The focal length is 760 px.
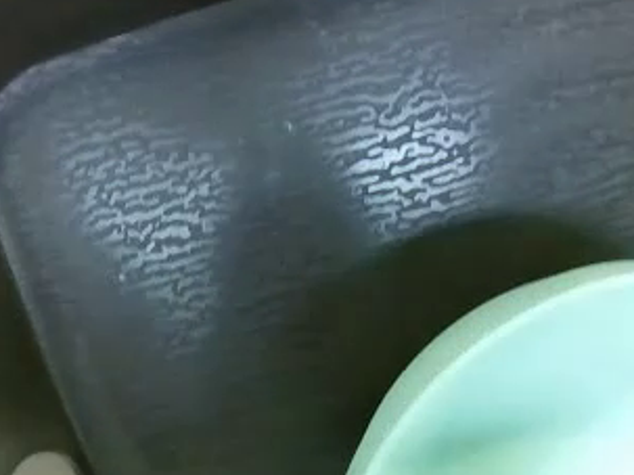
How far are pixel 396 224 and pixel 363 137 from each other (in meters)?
0.021

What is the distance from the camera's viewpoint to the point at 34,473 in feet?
0.546

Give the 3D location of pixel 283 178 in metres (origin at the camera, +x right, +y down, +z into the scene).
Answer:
(-0.007, -0.013, 0.163)

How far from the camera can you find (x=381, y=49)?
16.2 cm

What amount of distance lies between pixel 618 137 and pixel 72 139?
129 mm

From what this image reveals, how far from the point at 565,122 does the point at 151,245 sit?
0.331 ft

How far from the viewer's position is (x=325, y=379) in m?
0.175

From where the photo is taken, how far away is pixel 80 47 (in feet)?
0.489

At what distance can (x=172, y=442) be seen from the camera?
0.560ft

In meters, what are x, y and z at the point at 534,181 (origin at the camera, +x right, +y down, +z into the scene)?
(0.052, -0.014, 0.175)

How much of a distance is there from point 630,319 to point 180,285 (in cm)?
9.9

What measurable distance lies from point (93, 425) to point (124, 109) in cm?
7.2

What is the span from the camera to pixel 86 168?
0.154 meters

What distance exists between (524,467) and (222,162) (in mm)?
94

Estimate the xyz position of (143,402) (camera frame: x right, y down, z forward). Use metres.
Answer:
(-0.040, 0.038, 0.167)

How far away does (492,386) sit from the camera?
0.157 meters

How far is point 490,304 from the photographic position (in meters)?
0.164

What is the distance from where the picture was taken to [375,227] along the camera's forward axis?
0.170m
